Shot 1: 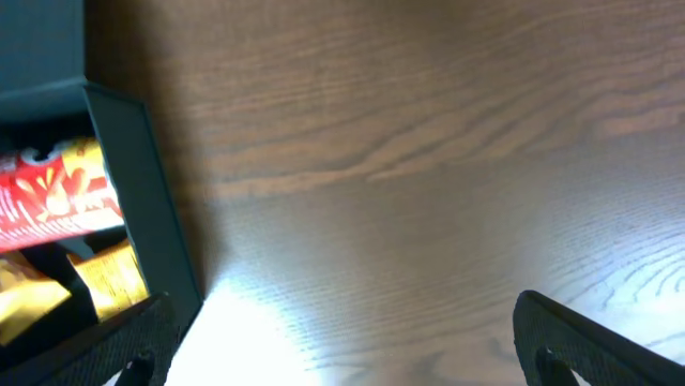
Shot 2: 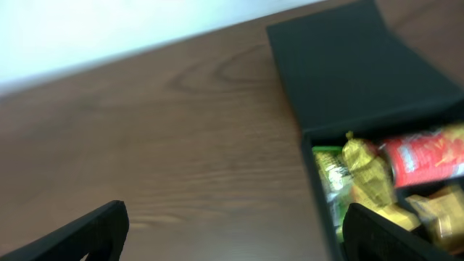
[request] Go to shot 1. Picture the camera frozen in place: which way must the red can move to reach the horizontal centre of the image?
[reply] right
